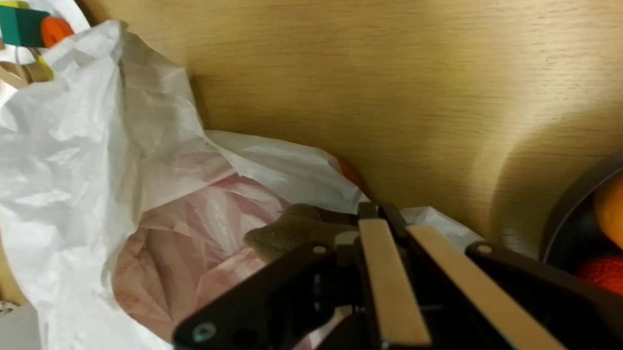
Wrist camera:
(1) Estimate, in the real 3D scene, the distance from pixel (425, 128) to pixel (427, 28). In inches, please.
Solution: That's roughly 2.8 inches.
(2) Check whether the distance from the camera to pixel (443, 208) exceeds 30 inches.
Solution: No
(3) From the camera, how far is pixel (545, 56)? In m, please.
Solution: Close to 0.233 metres.
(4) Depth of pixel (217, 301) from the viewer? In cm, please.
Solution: Its depth is about 9.3 centimetres.
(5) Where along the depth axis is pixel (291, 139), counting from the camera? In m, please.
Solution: Close to 0.307 metres.
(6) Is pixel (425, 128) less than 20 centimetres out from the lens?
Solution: No
